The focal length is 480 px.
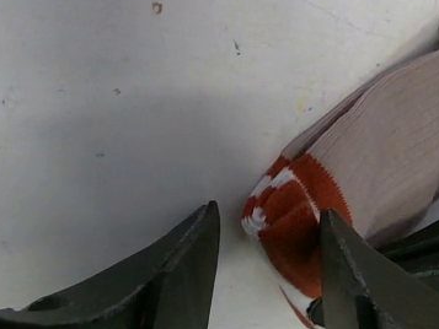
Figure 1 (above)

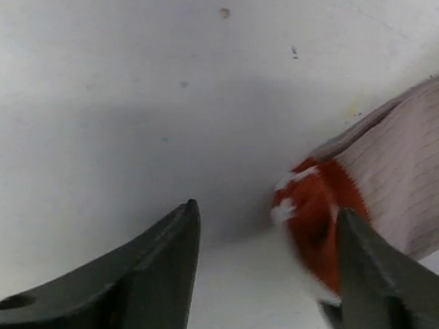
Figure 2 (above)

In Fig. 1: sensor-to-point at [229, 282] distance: 6.7 inches
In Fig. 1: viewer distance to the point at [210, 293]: 5.4 inches
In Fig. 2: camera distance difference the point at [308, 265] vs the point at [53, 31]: 1.4 inches
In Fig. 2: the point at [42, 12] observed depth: 4.7 inches
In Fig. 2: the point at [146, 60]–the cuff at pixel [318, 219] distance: 2.9 inches
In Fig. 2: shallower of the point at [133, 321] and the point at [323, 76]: the point at [133, 321]
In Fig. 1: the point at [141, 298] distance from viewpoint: 3.2 inches
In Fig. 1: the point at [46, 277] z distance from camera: 5.3 inches
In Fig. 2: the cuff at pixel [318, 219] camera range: 6.2 inches
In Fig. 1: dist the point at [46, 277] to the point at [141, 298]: 2.5 inches
